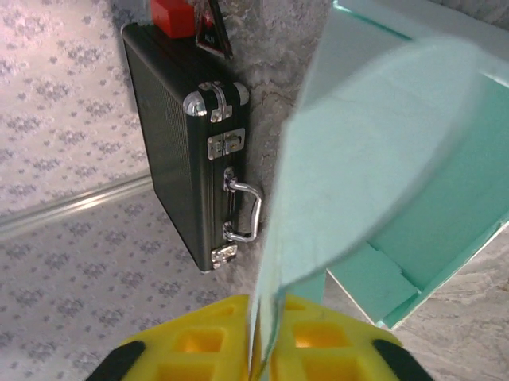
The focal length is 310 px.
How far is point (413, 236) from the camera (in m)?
0.16
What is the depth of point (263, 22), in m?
0.24
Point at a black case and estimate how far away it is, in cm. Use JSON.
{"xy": [193, 107], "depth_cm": 26.6}
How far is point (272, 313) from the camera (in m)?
0.08
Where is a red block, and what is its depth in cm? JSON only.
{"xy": [172, 15], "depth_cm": 32.9}
